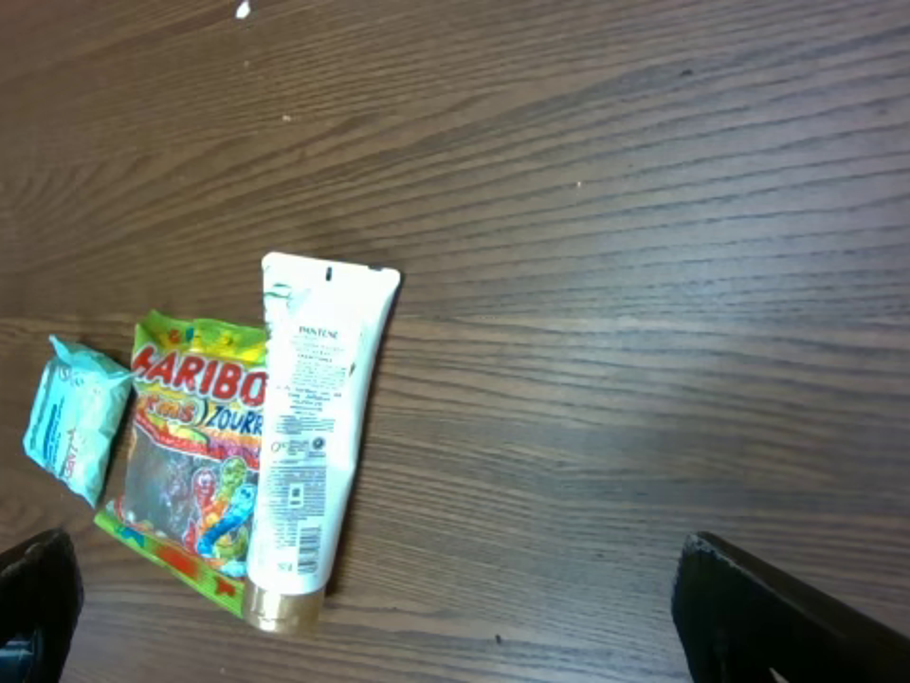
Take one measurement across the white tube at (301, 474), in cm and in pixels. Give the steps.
Physical size ≈ 21.0 cm
Edge pixels: (279, 629), (333, 262)
Size in pixels = sqrt((333 - 279)^2 + (629 - 262)^2) = 371 px
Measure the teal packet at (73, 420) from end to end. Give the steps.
Physical size ≈ 10.2 cm
Edge pixels: (57, 477), (93, 351)
Size in pixels = sqrt((93 - 57)^2 + (477 - 351)^2) = 131 px
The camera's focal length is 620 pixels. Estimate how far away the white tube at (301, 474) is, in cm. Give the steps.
Distance from the camera = focal length * physical size / size in pixels = 620 * 21.0 / 371 = 35.1 cm
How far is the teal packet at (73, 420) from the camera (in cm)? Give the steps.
Distance from the camera = focal length * physical size / size in pixels = 620 * 10.2 / 131 = 48.3 cm
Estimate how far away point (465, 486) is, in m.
0.34
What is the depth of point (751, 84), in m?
0.27
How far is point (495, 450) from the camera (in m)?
0.33
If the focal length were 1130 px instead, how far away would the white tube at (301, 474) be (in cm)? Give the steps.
Distance from the camera = focal length * physical size / size in pixels = 1130 * 21.0 / 371 = 64.0 cm
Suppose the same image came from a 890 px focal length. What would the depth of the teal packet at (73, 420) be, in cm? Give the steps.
Distance from the camera = focal length * physical size / size in pixels = 890 * 10.2 / 131 = 69.3 cm
